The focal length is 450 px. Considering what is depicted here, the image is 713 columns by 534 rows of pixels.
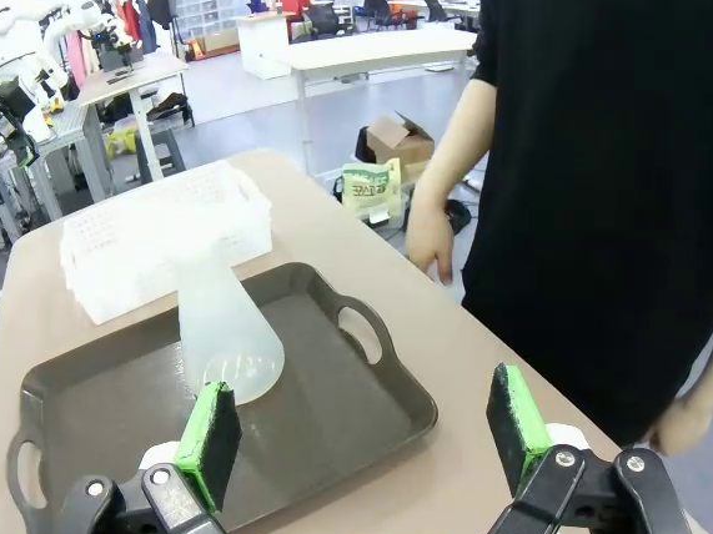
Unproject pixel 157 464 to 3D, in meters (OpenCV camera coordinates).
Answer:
(-0.046, 0.045, 0.091)

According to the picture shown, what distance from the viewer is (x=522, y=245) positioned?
0.468 metres

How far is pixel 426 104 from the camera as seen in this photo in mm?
4116

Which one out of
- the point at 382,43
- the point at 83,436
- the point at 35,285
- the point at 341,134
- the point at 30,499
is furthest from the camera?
the point at 341,134

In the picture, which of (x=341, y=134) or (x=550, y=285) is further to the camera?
(x=341, y=134)

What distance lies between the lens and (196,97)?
15.269 feet

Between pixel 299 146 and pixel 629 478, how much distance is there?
335.3cm

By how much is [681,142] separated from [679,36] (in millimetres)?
85

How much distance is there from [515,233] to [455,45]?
6.389 feet

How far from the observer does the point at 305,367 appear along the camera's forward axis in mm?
454

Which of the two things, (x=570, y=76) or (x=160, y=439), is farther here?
(x=160, y=439)

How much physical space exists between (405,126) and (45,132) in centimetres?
185.7

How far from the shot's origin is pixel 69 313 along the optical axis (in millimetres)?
549

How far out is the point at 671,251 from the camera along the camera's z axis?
322 mm

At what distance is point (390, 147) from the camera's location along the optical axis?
2.191 meters

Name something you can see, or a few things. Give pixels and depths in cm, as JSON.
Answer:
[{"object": "flask", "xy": [224, 332], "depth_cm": 38.6}]

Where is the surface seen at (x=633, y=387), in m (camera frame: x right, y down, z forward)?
(0.295, 0.126, 0.406)

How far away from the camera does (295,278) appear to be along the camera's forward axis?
0.549 metres
